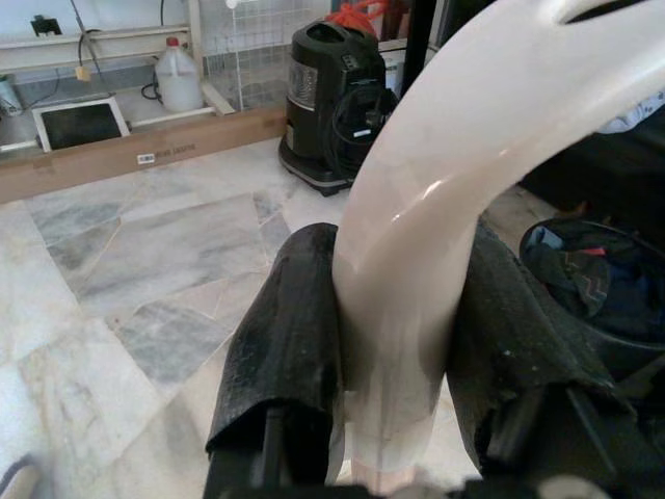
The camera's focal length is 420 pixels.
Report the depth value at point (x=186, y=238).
It's about 113.0 centimeters away.

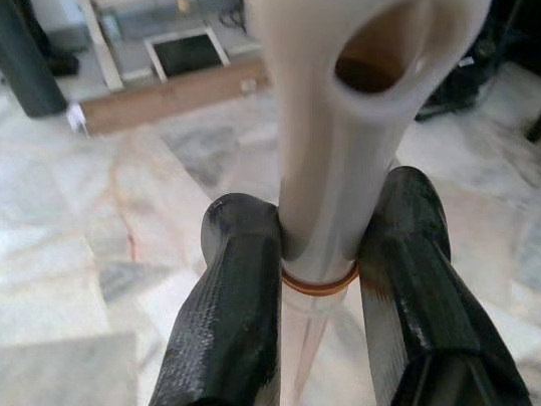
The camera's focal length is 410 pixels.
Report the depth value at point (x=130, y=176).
It's about 117.5 centimeters away.

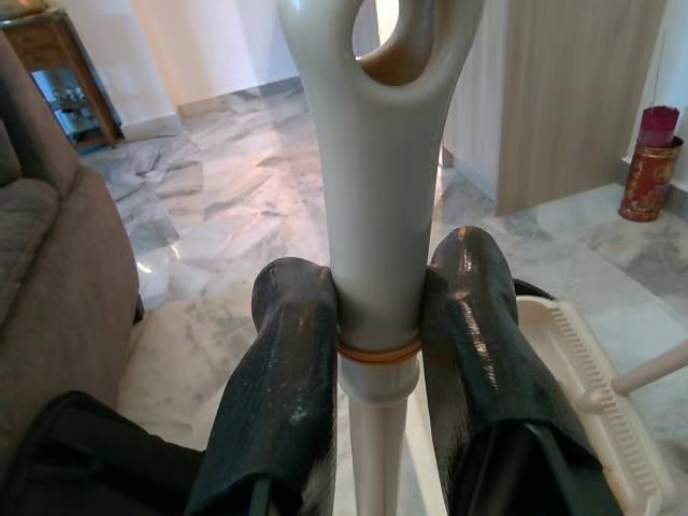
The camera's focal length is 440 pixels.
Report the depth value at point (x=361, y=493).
It's about 15.2 centimeters away.

